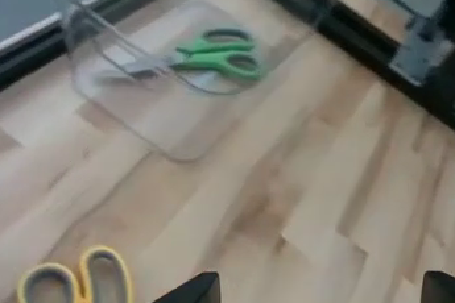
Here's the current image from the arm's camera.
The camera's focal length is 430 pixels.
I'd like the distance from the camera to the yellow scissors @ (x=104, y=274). around 12.8 in
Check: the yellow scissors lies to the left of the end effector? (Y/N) Y
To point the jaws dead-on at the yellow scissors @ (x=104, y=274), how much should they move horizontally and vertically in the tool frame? left: 5.9 in and down: 3.9 in
